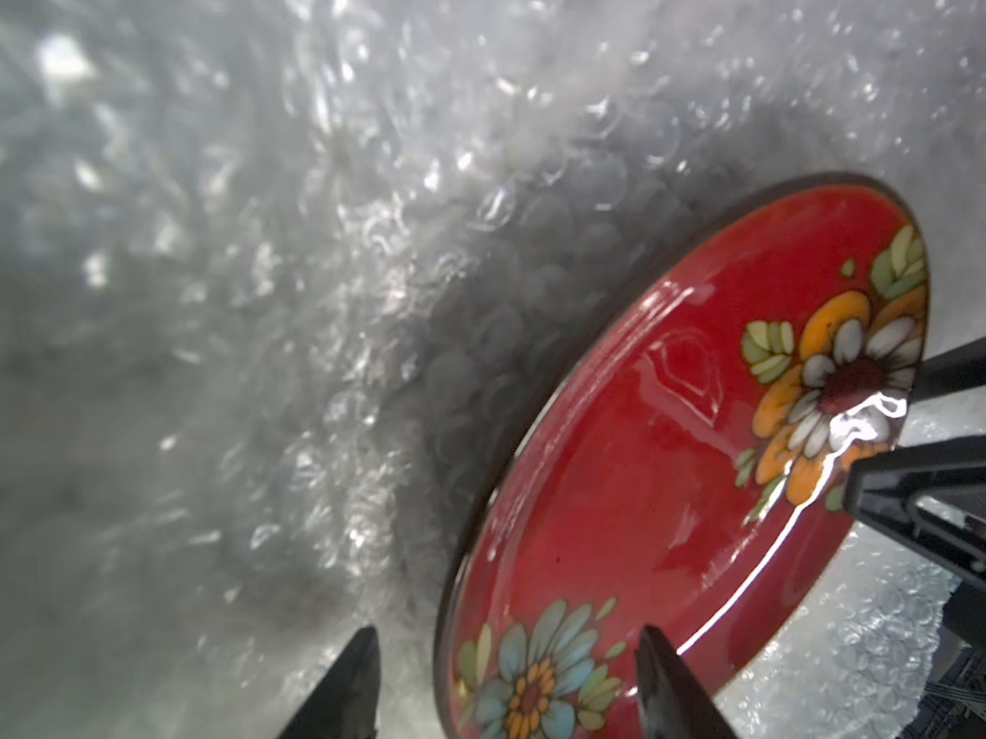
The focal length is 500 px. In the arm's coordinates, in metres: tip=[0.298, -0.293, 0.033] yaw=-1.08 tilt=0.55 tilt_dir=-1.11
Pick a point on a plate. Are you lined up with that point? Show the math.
Plate: pixel (503, 632)
Going straight down, the gripper lands at: (479, 618)
Error right in the picture ≈ 0.007 m
Error up in the picture ≈ -0.012 m
Picture right, in the arm's axes = (cos(yaw), sin(yaw)) = (cos(-1.08), sin(-1.08)) = (0.471, -0.882)
Picture up, in the arm's axes = (-sin(yaw), cos(yaw)) = (0.882, 0.471)
Move = error right · picture right + error up · picture up = 0.007 · (0.471, -0.882) + (-0.012) · (0.882, 0.471) = (-0.007, -0.012) m
Target = tip + move = (0.298, -0.293) + (-0.007, -0.012) = (0.291, -0.305) m
Distance to move = √((-0.007)² + (-0.012)²) = 0.014 m
Lined up (within 0.02 m)? 0.014 < 0.02, so yes
